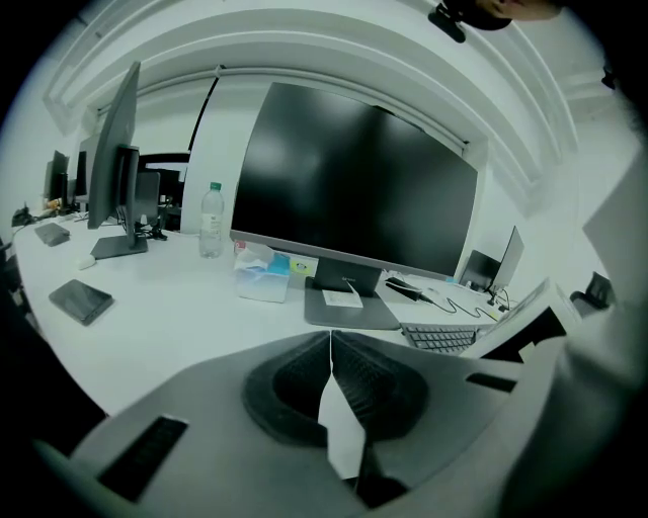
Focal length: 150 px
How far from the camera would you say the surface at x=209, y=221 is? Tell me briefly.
36 cm, roughly.

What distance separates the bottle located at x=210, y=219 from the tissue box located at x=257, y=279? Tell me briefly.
Looks like 26 cm.

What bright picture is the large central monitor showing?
None, its screen is dark

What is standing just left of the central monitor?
a clear plastic bottle

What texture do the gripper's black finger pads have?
a fine ridged or grid-like texture

